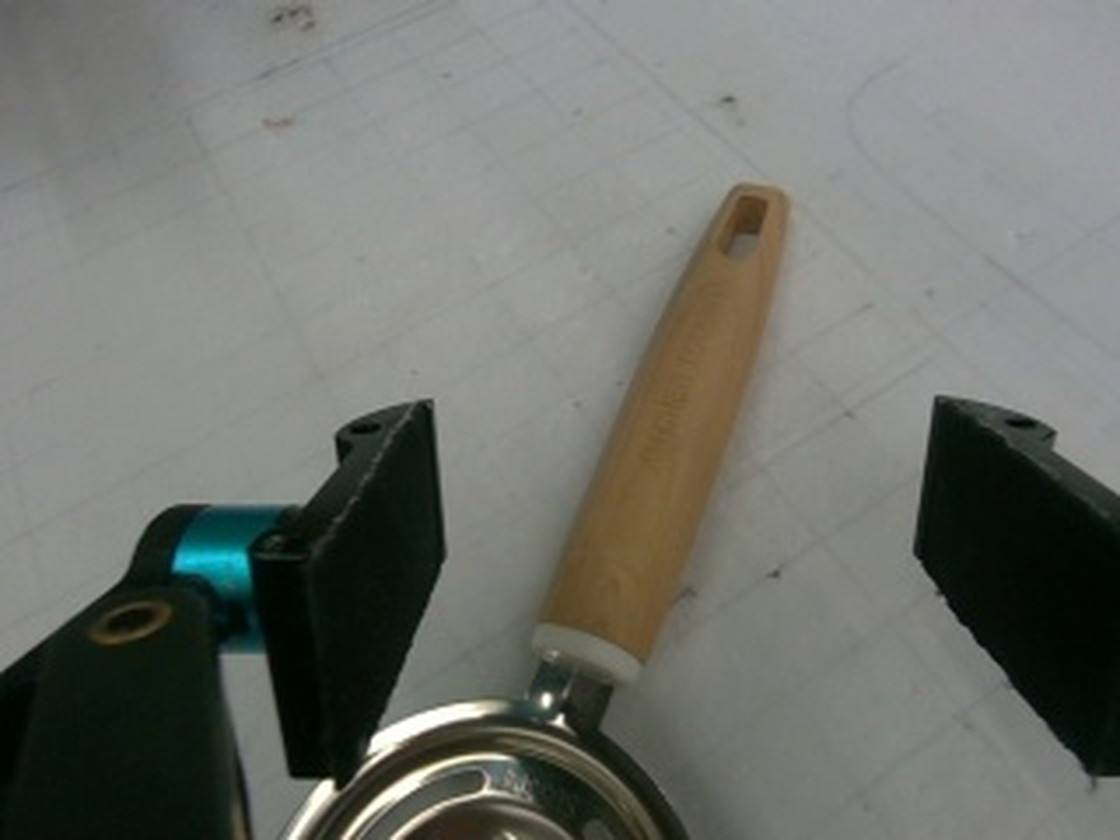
> 0.4 inches of clearance, enough for the handle at (635, 526)? Write 1 for yes and 0 for no.
0
